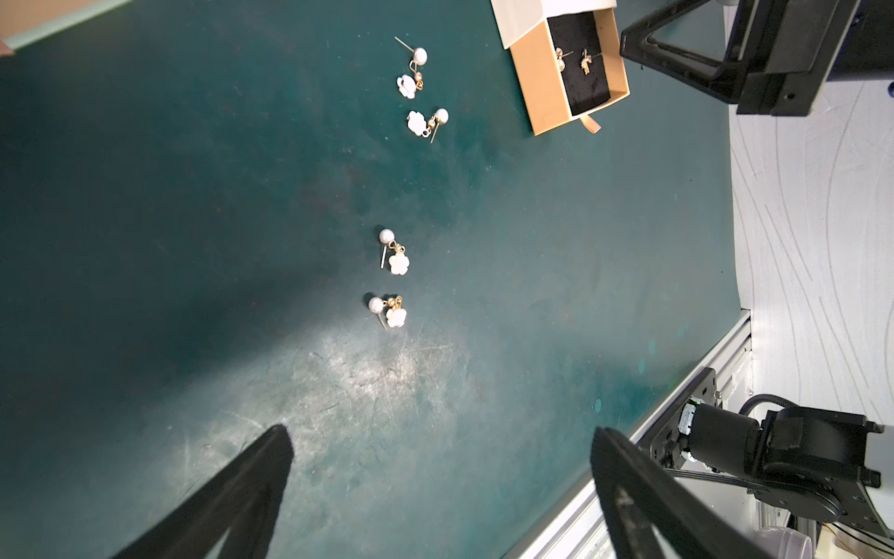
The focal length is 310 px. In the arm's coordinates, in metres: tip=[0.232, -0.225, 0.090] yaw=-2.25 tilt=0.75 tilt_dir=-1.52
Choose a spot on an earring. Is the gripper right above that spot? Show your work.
Earring: at (398, 262)
Where the gripper would land: (356, 378)
Gap right in the picture ≈ 0.022 m
Gap up in the picture ≈ 0.055 m
Picture right, in the arm's axes = (cos(yaw), sin(yaw)) = (cos(-2.25), sin(-2.25)) = (-0.628, -0.778)
Picture up, in the arm's axes = (-sin(yaw), cos(yaw)) = (0.778, -0.628)
Move = gap right × picture right + gap up × picture up = 0.022 × (-0.628, -0.778) + 0.055 × (0.778, -0.628) = (0.029, -0.052) m
New position = tip + move = (0.232, -0.225) + (0.029, -0.052) = (0.261, -0.277) m
Length of the move = √(0.029² + (-0.052)²) = 0.060 m
Lined up (within 0.02 m)? 0.060 ≥ 0.02, so no
